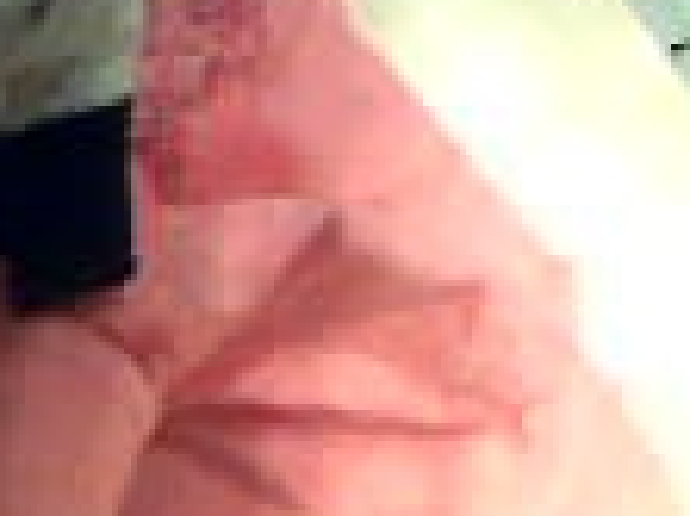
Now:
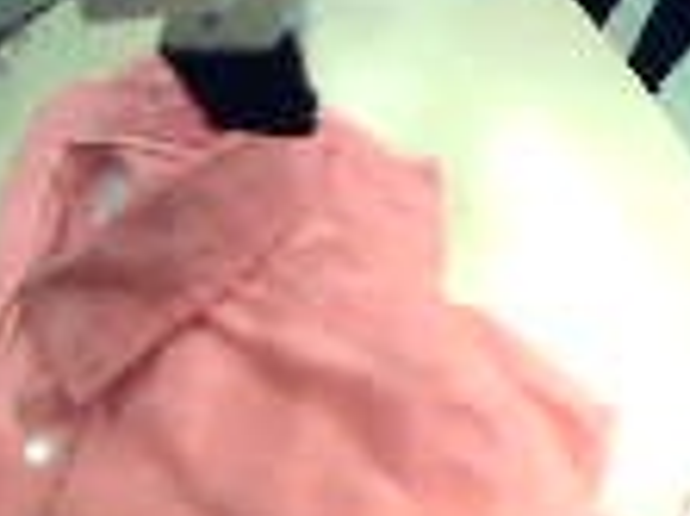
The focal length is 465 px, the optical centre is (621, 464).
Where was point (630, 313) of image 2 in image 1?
[537, 102]
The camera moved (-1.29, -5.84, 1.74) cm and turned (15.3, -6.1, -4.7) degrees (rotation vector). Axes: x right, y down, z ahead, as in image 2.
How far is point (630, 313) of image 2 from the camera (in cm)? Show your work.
Match in image 1: (537, 102)
Lens distortion: too large to triangulate
Depth ~ 25.6 cm
